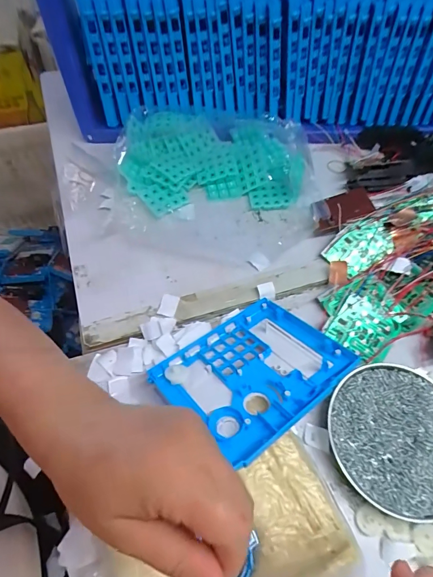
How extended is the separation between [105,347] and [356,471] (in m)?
0.277

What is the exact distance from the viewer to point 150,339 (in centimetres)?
38.5

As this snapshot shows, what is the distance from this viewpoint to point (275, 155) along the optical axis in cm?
48.9

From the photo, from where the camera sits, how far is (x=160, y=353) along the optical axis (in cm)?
38.1

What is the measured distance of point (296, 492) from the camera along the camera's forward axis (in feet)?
0.978

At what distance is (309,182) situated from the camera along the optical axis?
469mm

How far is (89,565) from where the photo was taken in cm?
28.1

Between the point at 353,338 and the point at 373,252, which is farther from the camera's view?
the point at 373,252

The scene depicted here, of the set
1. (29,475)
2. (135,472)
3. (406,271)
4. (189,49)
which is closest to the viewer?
(135,472)

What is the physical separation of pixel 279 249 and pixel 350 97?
0.281 m

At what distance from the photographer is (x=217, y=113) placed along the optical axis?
50.1cm

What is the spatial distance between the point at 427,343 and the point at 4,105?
1.548 meters

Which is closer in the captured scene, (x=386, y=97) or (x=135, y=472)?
(x=135, y=472)

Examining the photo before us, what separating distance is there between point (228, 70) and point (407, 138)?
31.1cm

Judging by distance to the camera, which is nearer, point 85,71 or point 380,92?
point 85,71

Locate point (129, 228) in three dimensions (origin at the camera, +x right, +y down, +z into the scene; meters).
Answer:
(-0.112, -0.077, 0.445)

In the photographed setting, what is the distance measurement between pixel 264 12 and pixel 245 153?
16.7 cm

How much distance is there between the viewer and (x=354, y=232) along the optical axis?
436mm

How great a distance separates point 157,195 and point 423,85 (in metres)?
0.424

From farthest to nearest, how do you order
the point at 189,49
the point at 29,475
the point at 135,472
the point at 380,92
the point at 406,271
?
the point at 380,92 > the point at 189,49 > the point at 406,271 > the point at 29,475 > the point at 135,472

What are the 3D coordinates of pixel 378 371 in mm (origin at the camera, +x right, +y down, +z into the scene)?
(170, 87, 360)

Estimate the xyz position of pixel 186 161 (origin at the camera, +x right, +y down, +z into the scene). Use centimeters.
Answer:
(-4.3, -18.5, 50.0)

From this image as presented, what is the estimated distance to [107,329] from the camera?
1.261 ft
